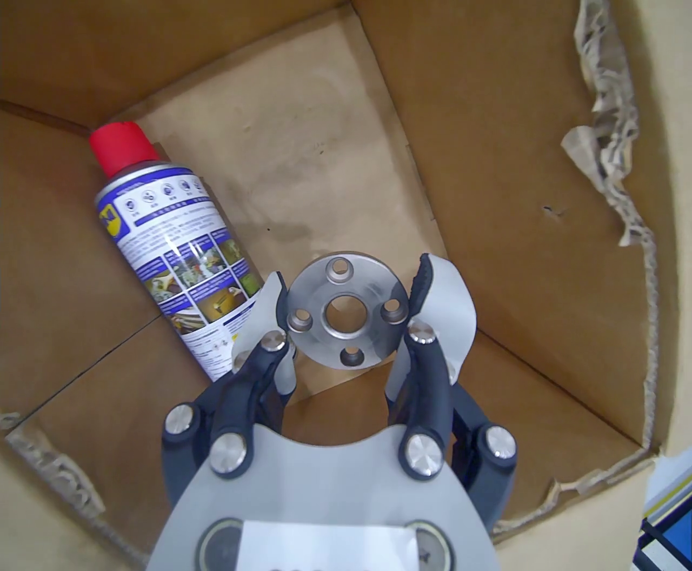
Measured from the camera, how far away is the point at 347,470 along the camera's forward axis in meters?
0.05

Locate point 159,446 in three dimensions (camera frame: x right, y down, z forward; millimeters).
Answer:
(-93, 90, 127)

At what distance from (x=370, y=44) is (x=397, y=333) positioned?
0.686 ft

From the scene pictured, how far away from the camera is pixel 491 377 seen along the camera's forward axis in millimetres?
188

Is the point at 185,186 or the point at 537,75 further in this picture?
the point at 185,186

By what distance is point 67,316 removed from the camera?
113mm

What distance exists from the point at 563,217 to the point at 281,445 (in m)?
0.14

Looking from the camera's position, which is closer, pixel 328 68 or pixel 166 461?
pixel 166 461

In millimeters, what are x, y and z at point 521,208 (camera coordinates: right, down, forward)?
(93, -33, 126)

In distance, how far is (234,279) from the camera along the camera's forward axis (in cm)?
16.6

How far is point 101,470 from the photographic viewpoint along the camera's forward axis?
9.6cm

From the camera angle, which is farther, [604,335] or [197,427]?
[604,335]

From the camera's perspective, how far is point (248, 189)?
0.20 meters

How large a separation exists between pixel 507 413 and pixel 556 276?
9.7 centimetres

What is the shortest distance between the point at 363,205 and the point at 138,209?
152 millimetres

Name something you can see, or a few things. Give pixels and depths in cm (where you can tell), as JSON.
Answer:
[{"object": "spray can", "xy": [172, 244], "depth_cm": 14.7}, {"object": "round metal flange", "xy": [346, 310]}]

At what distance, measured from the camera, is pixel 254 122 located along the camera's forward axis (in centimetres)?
19.0

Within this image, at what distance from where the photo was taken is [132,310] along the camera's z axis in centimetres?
15.2
